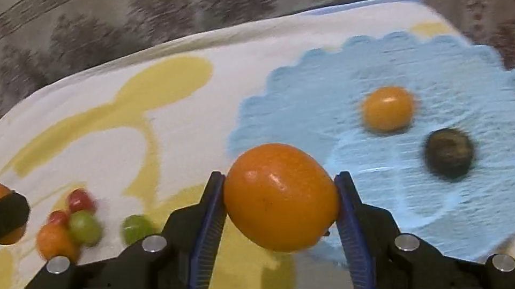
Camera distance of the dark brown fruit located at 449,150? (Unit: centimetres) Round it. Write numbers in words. Twenty centimetres
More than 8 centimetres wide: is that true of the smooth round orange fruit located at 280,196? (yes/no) No
